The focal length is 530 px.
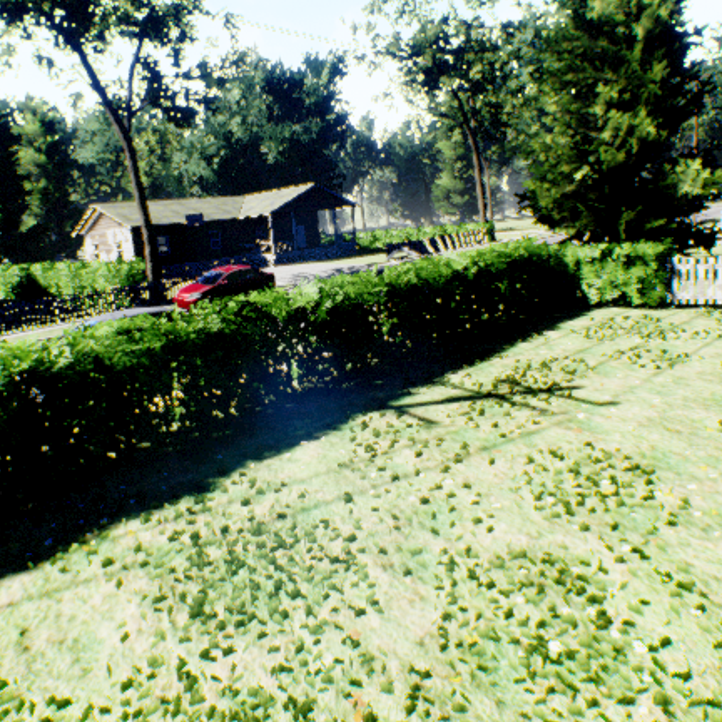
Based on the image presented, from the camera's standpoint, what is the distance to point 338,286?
1027cm

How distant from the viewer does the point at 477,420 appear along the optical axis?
860cm

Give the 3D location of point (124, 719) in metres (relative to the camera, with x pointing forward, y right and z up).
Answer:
(3.79, -1.64, -2.44)

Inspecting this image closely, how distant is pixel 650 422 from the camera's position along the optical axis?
26.7 ft

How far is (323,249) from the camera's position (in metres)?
48.1

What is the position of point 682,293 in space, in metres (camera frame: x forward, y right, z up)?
(14.98, 8.40, 1.88)

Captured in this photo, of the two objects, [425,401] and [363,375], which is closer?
[425,401]

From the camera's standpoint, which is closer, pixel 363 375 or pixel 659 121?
pixel 363 375

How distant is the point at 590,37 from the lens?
62.3 feet

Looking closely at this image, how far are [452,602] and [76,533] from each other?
4235 millimetres

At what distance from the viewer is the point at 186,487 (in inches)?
277

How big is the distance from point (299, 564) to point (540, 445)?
3860 millimetres

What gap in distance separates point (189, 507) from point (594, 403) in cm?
633

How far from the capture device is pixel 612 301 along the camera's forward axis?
16350 millimetres

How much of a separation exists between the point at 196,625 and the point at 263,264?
42764mm

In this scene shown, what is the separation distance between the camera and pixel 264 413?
31.3 ft

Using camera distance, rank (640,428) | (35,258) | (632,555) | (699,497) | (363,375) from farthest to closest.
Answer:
(35,258) → (363,375) → (640,428) → (699,497) → (632,555)

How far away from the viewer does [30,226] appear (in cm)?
6566

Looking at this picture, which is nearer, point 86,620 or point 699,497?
point 86,620

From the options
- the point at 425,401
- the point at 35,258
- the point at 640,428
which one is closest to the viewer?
the point at 640,428

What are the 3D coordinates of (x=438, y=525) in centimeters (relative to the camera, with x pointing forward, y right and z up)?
(591, 77, -169)

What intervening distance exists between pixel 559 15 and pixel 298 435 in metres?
44.0

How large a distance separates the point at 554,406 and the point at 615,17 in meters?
16.1
